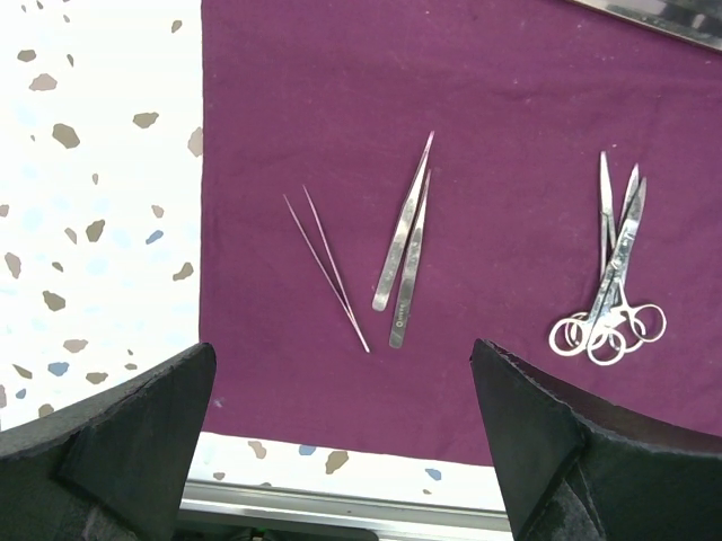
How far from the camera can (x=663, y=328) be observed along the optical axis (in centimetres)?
31.7

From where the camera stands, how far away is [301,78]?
0.984ft

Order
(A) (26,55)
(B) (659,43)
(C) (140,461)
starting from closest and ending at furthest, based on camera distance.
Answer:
(C) (140,461), (B) (659,43), (A) (26,55)

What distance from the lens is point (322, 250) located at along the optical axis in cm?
32.3

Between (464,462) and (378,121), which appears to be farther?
(464,462)

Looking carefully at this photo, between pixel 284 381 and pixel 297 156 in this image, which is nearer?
pixel 297 156

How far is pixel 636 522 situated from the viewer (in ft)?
0.206

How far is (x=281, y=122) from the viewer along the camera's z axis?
1.005ft

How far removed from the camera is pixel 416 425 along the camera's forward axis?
0.346m

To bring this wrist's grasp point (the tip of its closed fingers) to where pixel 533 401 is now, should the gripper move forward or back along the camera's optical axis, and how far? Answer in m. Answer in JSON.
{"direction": "back", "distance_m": 0.051}

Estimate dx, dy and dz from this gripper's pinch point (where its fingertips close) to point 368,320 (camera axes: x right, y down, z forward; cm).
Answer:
(0.8, 1.0, 18.3)

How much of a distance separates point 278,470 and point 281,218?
8.21 inches

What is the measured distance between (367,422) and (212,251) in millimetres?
178

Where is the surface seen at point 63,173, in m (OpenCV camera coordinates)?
(-0.227, -0.076, 0.324)

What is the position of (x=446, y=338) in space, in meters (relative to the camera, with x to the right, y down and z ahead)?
(0.059, 0.049, 0.331)

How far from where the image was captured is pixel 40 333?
13.74 inches

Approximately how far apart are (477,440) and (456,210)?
0.596 ft

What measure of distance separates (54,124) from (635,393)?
479 mm

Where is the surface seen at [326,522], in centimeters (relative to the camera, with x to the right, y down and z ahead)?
(-3.5, 20.9, 36.7)

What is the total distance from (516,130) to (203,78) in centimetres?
21.9

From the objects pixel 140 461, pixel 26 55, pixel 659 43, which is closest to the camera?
pixel 140 461

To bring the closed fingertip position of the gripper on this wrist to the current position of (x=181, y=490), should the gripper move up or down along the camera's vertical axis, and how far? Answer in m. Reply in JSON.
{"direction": "down", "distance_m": 0.035}

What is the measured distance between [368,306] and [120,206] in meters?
0.200

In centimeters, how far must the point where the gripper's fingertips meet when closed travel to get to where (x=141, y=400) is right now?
6.6

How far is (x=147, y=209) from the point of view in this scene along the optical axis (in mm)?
326

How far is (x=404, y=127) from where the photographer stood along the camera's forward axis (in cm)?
30.3
